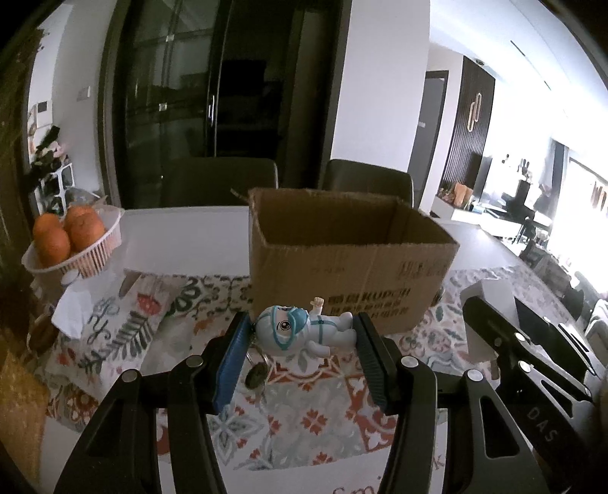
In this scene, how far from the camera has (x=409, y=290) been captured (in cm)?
24.8

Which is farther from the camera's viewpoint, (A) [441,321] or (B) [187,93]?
(B) [187,93]

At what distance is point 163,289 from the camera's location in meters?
0.277

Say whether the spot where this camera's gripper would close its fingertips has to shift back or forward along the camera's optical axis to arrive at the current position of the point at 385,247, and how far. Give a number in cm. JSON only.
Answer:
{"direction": "forward", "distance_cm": 7.1}

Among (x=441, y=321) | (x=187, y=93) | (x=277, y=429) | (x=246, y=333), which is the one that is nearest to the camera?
(x=246, y=333)

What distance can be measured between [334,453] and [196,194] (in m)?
0.685

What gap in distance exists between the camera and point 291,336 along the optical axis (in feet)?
0.332

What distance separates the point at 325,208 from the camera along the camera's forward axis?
0.325 meters

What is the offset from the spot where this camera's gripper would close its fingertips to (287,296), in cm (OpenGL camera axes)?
(-1.3, 0.0, -8.1)

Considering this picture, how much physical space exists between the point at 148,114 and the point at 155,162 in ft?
1.153

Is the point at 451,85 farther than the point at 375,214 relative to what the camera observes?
Yes

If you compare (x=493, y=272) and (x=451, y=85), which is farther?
(x=451, y=85)

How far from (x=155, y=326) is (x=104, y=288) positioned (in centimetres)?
8.1

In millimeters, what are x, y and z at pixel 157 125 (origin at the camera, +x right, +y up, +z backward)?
(-941, 865, -1131)

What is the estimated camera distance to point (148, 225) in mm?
483

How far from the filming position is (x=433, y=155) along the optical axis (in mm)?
2486

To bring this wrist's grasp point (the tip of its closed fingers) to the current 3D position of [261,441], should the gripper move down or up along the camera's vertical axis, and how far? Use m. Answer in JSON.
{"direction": "down", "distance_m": 0.145}

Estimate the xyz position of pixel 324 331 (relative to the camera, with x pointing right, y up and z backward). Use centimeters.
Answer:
(1.1, -3.3, -10.3)

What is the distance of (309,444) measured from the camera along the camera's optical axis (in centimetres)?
17.9

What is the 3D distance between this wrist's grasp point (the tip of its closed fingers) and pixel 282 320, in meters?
0.028

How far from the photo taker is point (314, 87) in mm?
1266

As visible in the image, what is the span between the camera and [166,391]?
59 millimetres

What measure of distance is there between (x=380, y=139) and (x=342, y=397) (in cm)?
153.1

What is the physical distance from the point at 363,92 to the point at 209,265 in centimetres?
138.5

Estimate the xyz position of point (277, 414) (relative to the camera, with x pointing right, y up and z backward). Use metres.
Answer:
(-0.025, -0.163, -0.204)

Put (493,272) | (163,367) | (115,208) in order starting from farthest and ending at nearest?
(493,272)
(115,208)
(163,367)

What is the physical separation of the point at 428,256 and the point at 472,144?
312.7 centimetres
